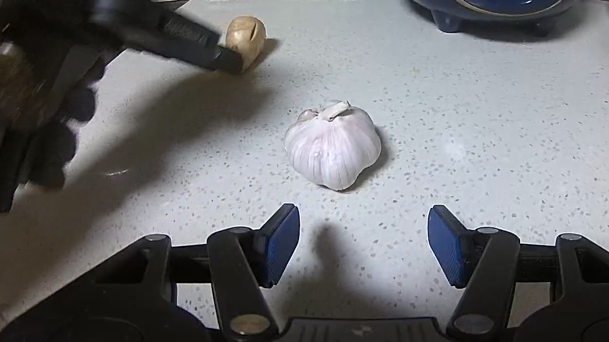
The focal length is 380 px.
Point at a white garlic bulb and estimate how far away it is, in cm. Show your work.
Location: (330, 144)
Edges: (301, 173), (364, 111)
Span in pixels = sqrt((364 - 301)^2 + (173 - 111)^2) = 88 px
Real span: about 4.8 cm
Depth = focal length * real span / span in pixels = 380 * 4.8 / 88 = 20.7 cm
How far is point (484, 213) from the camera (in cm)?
18.8
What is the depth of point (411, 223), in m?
0.19
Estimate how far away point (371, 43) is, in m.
0.34
